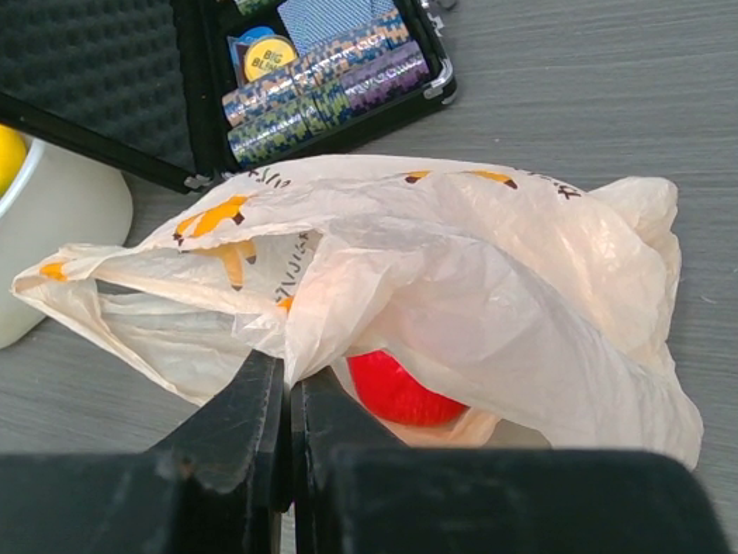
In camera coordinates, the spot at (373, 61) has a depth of 19.5 inches.
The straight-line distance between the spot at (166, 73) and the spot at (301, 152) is 6.5 inches.
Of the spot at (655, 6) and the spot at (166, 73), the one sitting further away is the spot at (166, 73).
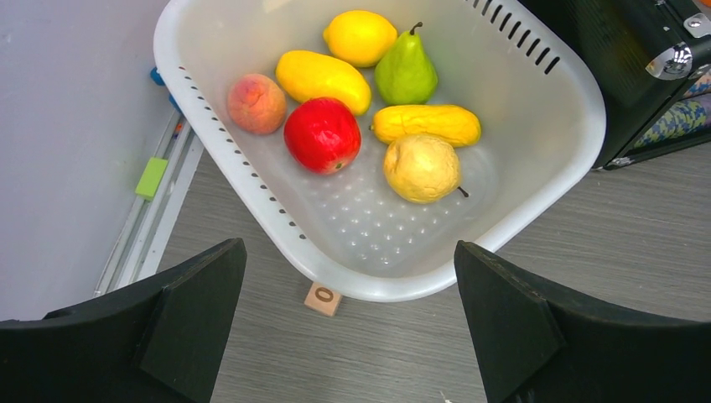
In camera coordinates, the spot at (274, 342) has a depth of 14.2 inches.
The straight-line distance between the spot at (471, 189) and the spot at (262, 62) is 11.2 inches.
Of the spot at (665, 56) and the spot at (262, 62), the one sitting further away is the spot at (262, 62).
